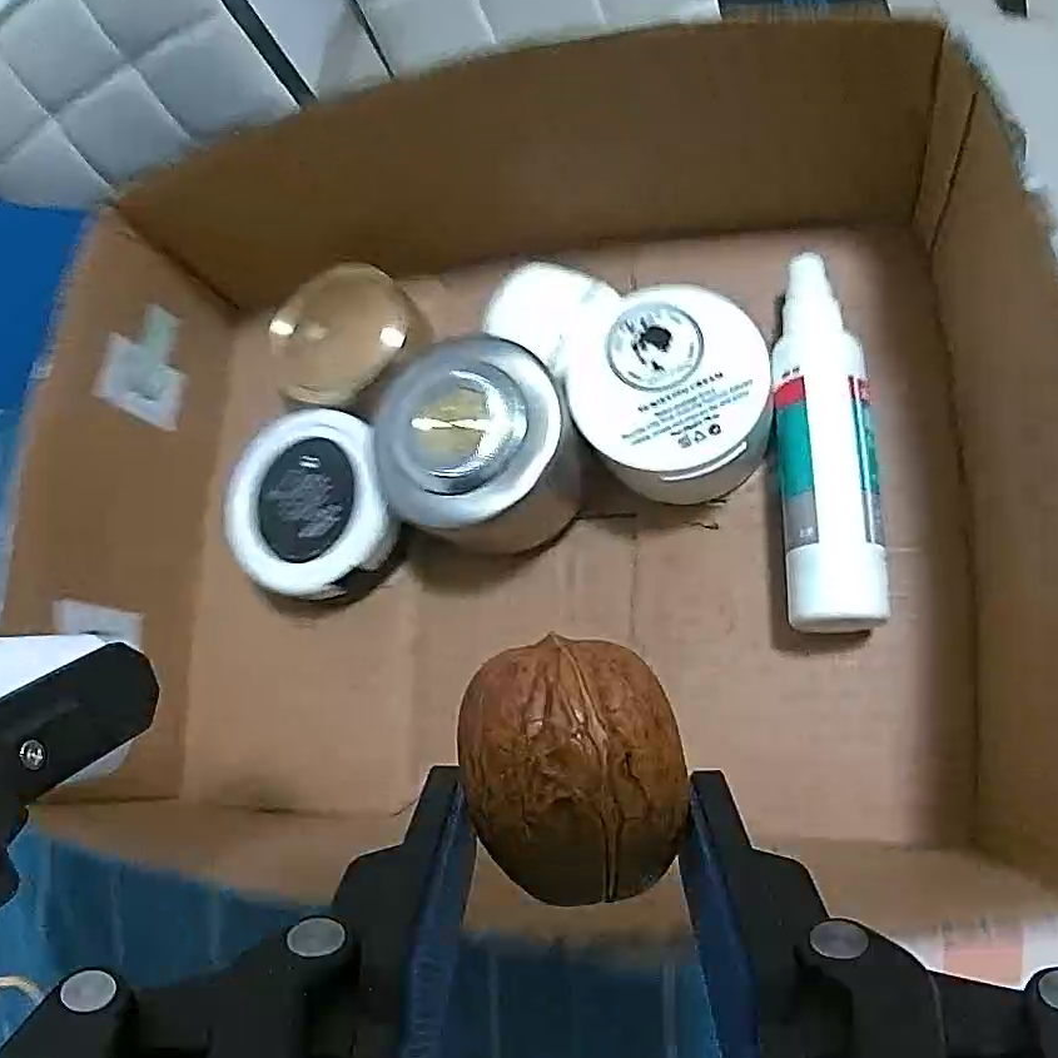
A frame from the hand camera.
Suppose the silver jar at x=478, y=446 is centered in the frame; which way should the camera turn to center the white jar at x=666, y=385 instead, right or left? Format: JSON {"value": "right"}
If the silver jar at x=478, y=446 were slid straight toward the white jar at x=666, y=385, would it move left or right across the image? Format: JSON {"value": "right"}
